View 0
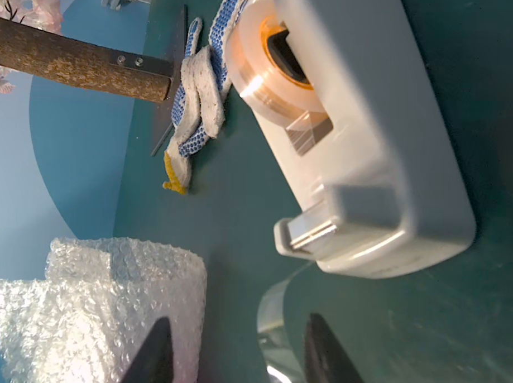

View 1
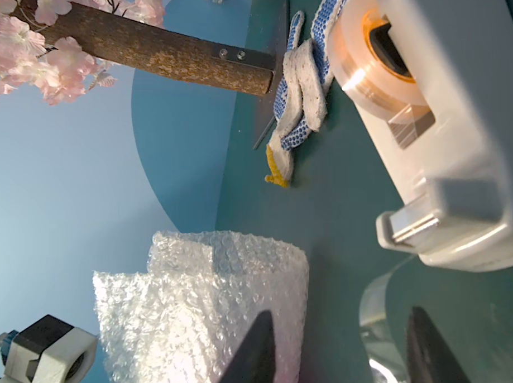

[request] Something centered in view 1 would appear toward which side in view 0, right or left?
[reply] Left.
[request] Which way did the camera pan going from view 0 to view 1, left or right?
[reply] Left.
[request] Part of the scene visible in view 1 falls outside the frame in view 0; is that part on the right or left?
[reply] Left.
